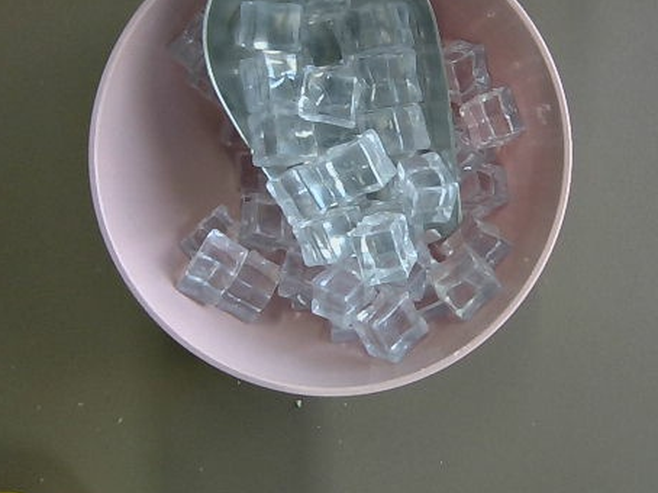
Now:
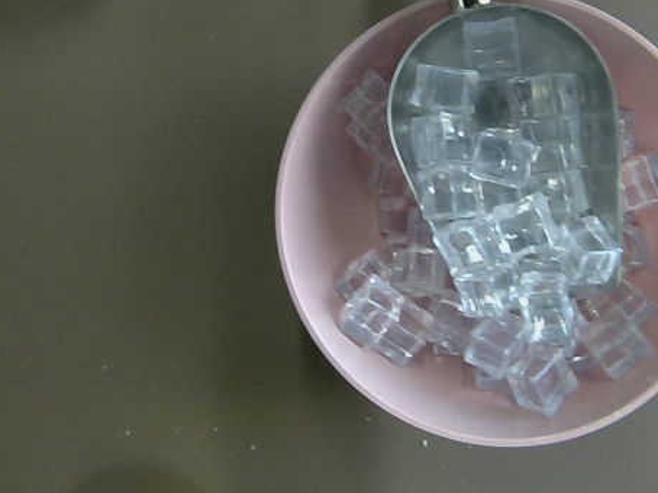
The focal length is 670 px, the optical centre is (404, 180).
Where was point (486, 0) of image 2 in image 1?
out of view
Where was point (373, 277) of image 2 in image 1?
[211, 232]
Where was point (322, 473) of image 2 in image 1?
[195, 441]
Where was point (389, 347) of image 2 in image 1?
[236, 304]
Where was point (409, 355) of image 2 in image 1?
[259, 312]
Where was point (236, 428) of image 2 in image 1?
[102, 401]
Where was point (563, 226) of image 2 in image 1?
[399, 165]
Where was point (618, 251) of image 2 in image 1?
[454, 186]
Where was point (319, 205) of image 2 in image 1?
[153, 159]
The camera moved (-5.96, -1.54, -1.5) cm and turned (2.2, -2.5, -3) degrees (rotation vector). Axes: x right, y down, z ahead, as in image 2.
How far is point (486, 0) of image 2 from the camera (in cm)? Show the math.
Same point in image 1: out of view, so can't triangulate
Depth by eye ≈ 27.9 cm
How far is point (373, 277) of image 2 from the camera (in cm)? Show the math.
Same point in image 1: (211, 232)
Lens distortion: small
With the camera's turn undone = (211, 232) rotated by (-2.2, 2.5, 3) degrees = (239, 248)
Shift in x = 239 - 373 = -134 px
Pixels from centre = 239 - 404 = -165 px
Depth = (focal length × move right - pixels from centre × move ahead) / shift = (670 × (-5.96) - (-165) × (-1.5)) / (-134) = (-3993.2 - 247.5) / (-134) = -4240.7 / (-134) = 31.6 cm
